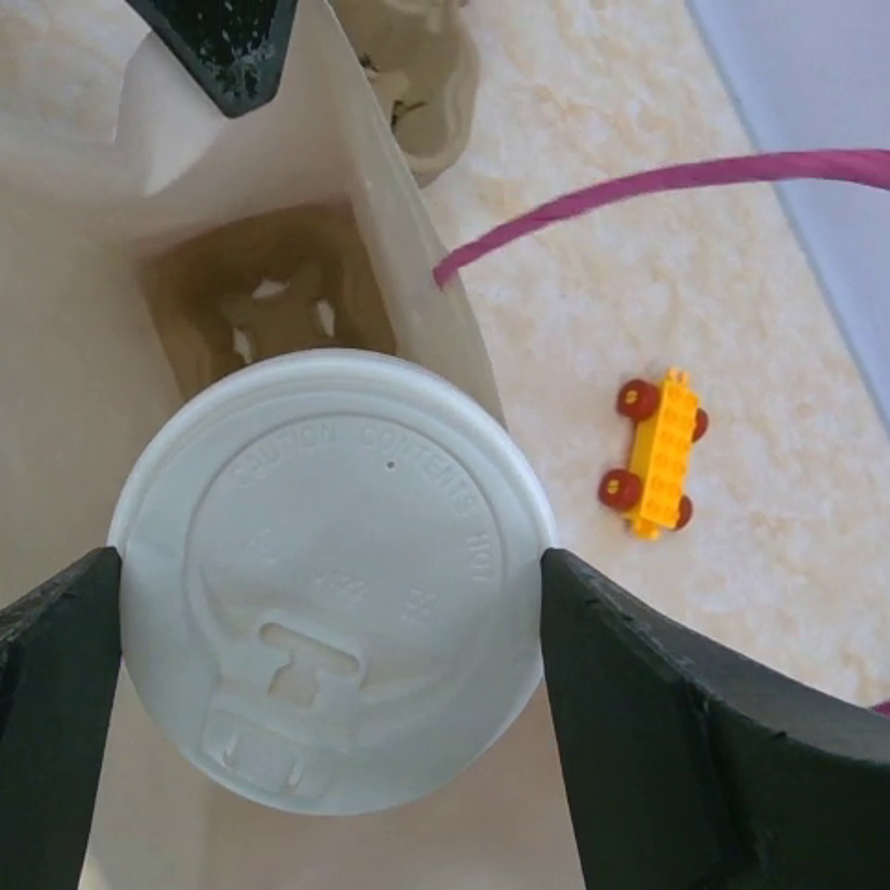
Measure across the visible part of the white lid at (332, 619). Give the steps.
Real size ≈ 8.3 cm
Edge pixels: (332, 351), (332, 813)
Size in pixels = 813 - 351 = 462 px
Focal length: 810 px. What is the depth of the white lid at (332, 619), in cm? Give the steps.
Distance from the camera = focal length · real size / size in pixels = 810 · 8.3 / 462 = 14.6 cm
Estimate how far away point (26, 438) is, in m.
0.39
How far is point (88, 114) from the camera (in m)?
0.42
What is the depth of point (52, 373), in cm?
40.2
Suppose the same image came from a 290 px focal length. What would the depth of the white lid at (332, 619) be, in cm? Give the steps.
Distance from the camera = focal length · real size / size in pixels = 290 · 8.3 / 462 = 5.2 cm
